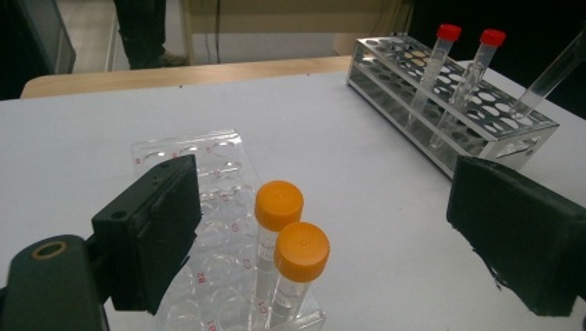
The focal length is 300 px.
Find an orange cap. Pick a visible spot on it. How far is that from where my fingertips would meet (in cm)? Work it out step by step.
Where the fingertips would meet: at (319, 170), depth ≈ 11.2 cm
Orange cap: at (301, 247), depth ≈ 11.3 cm
Forward = object depth - fingertip depth = 11.3 - 11.2 = 0.1 cm
Right of the fingertips ≈ -0.6 cm
Down from the fingertips ≈ 2.9 cm
Distance = sqrt(forward^2 + right^2 + down^2) = sqrt(0.1^2 + (-0.6)^2 + 2.9^2) = 3.0 cm
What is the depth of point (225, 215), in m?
0.184
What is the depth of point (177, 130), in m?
0.346
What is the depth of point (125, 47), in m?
1.627
